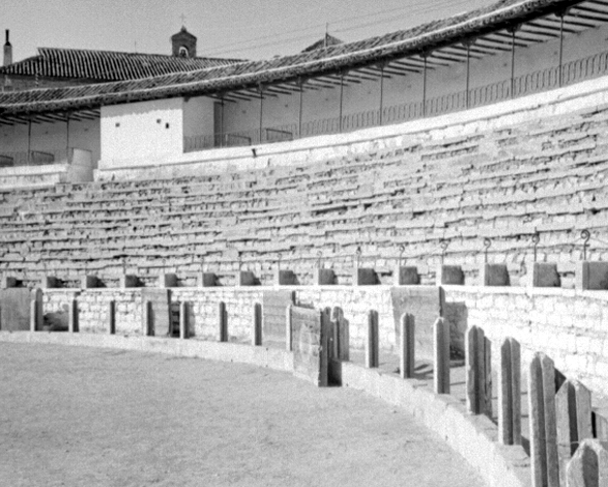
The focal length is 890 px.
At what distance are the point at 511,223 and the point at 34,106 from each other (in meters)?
22.6

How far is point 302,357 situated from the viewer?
15.0m

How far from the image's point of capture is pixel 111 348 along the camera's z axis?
21500mm

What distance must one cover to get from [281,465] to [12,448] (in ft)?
10.6

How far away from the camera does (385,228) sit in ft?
69.1

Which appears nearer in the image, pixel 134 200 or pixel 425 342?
pixel 425 342

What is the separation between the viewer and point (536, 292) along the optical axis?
12.5 m

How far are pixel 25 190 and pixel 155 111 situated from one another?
568 cm

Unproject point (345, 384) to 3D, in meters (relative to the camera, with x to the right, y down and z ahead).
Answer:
(0.64, 2.20, 13.94)

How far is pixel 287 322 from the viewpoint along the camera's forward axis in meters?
17.5

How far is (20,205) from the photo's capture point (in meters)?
31.4

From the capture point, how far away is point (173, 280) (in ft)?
78.6

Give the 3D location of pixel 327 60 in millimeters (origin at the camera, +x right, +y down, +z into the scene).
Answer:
(722, -5544, 27132)

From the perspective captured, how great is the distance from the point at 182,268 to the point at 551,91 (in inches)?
436

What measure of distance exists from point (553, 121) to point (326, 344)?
28.8 feet

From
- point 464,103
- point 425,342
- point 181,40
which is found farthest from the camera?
point 181,40

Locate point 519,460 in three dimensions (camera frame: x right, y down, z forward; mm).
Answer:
(1634, 1646, 6811)

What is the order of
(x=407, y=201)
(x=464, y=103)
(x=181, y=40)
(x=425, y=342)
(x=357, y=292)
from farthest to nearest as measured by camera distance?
(x=181, y=40)
(x=464, y=103)
(x=407, y=201)
(x=357, y=292)
(x=425, y=342)

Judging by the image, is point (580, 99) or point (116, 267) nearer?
point (580, 99)

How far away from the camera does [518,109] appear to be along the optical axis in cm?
2156

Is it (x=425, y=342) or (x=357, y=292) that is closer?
(x=425, y=342)

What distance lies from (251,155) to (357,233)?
8559mm

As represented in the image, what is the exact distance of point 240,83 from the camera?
2972 centimetres
